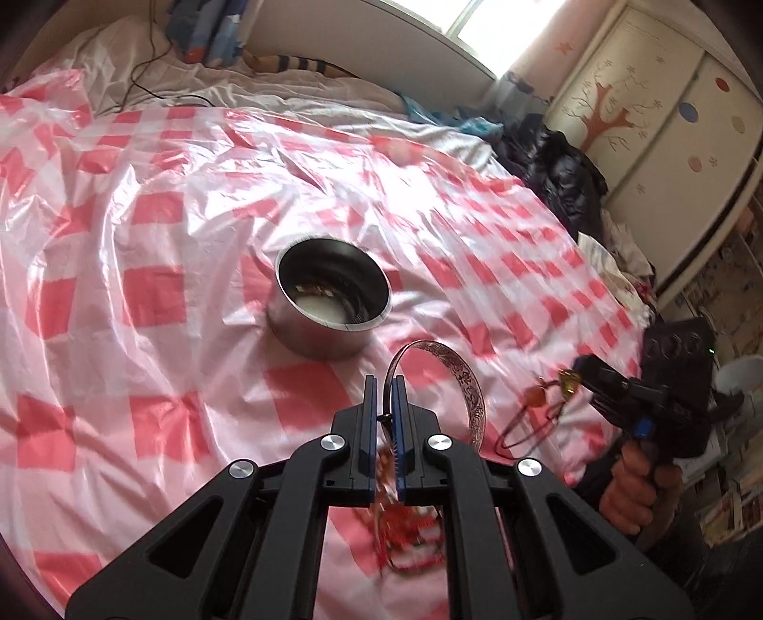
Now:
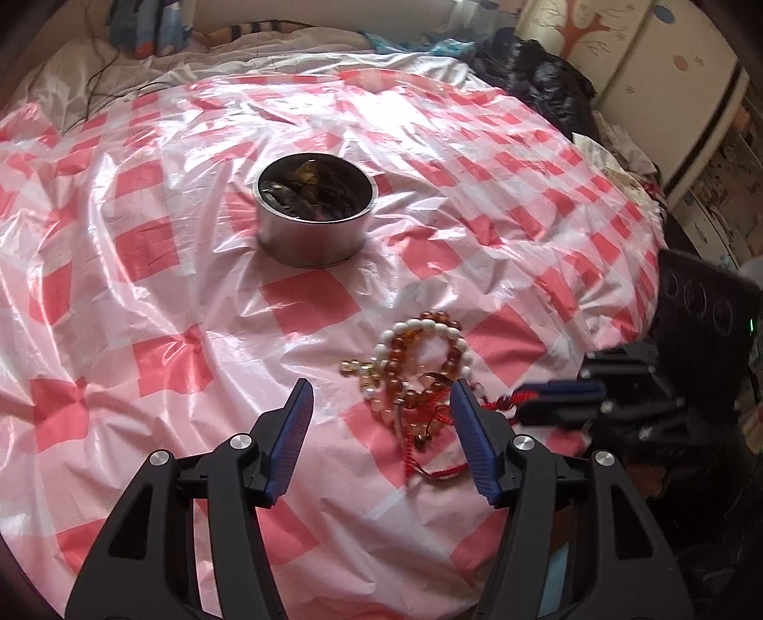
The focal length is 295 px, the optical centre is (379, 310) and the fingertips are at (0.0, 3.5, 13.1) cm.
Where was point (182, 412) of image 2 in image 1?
[177, 480]
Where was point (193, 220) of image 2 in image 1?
[206, 277]
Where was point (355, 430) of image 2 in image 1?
[338, 525]
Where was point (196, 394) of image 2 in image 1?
[191, 464]
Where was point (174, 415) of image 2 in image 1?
[168, 482]
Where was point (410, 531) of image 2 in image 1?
[374, 610]
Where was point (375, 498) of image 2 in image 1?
[348, 582]
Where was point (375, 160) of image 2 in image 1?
[390, 251]
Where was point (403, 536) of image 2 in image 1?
[367, 614]
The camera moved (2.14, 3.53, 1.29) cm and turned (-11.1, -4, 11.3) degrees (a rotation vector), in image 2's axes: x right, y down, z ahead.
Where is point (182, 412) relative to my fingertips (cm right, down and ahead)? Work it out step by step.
Match in image 1: (177, 480)
Lens distortion: noticeable, but triangulation still works here
Corrected for the turn = (177, 480) rotated by (11.1, 4, -11.3) degrees = (249, 435)
Parallax in x = 249 - 182 = 67 px
Pixels from centre = 249 - 379 = -130 px
Depth = (focal length * move right - pixels from centre * move ahead) / parallax = (295 * 2.14 - (-130) * 1.29) / 67 = (631.3 - (-167.7)) / 67 = 799 / 67 = 11.9 cm
Right of the camera ~ -10.0 cm
Down from the camera ~ 5.2 cm
From the fingertips = (right, down, depth) - fingertips = (-10.0, 5.2, 11.9) - (0.0, 3.5, 13.1) = (-10.0, 1.7, -1.2) cm
Between the fingers? no
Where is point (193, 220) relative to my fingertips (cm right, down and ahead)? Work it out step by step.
Match in image 1: (206, 277)
Lens distortion: too large to triangulate
Depth by eye ~ 20.6 cm
Right of the camera ~ -15.8 cm
Down from the camera ~ -7.7 cm
From the fingertips = (right, down, depth) - fingertips = (-15.8, -7.7, 20.6) - (0.0, 3.5, 13.1) = (-15.8, -11.2, 7.5) cm
Between the fingers? no
